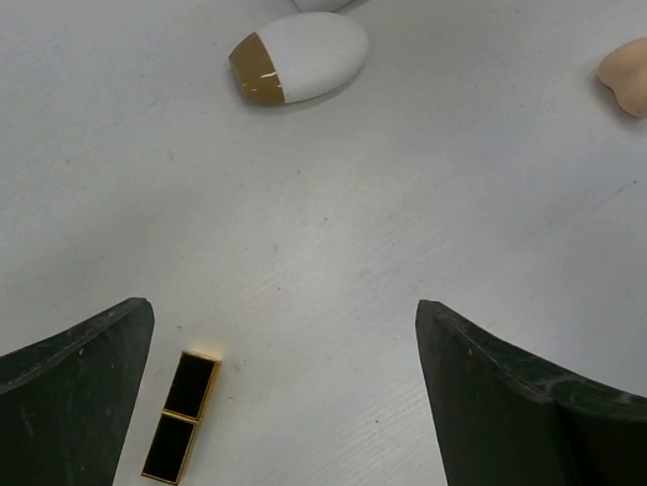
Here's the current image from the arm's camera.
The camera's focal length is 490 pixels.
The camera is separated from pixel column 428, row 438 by 31 centimeters.
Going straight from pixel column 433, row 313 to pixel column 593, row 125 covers 31 centimeters.
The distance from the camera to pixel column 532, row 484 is 8 centimeters.
